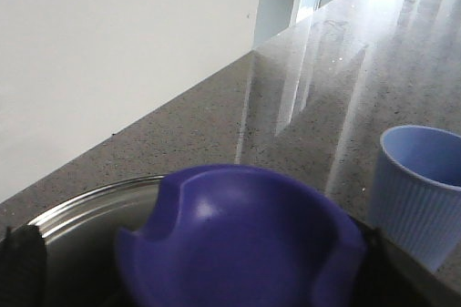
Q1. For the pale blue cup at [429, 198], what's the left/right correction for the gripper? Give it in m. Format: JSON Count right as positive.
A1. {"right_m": 0.160}

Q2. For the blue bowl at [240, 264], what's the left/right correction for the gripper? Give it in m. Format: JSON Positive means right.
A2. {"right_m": 0.011}

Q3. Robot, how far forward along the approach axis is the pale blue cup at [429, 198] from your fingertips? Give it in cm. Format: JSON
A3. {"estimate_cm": 17.3}

